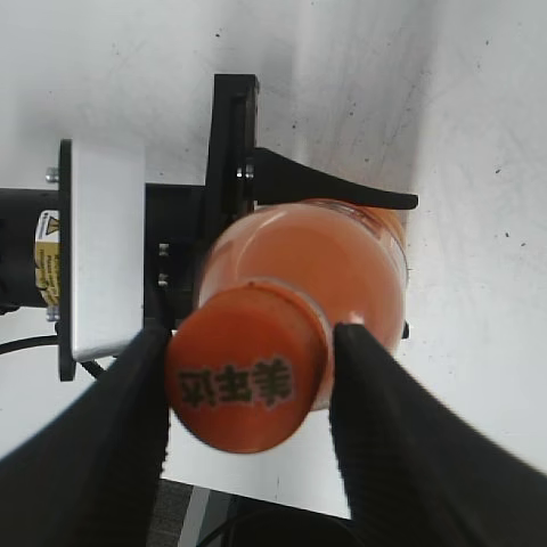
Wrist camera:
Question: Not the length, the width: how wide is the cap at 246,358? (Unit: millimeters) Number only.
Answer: 29

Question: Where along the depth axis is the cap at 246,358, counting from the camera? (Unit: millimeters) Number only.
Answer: 102

